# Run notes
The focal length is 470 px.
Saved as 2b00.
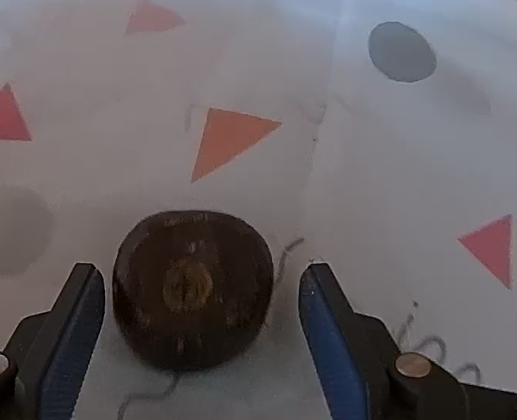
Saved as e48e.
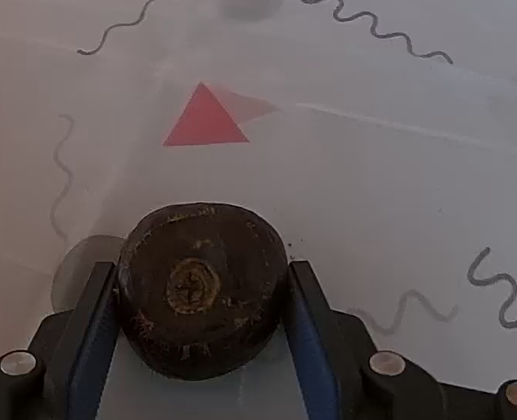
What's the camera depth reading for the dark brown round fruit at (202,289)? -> Roughly 10.5 centimetres.
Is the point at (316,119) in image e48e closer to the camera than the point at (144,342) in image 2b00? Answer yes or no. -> No.
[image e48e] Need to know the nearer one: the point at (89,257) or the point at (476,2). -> The point at (89,257).
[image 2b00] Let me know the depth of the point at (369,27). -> Roughly 17.9 centimetres.
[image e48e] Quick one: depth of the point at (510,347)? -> Roughly 11.9 centimetres.
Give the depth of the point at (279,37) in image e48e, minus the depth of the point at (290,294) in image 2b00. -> 3.1 centimetres.
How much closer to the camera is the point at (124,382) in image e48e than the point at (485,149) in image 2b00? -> 5.2 centimetres.
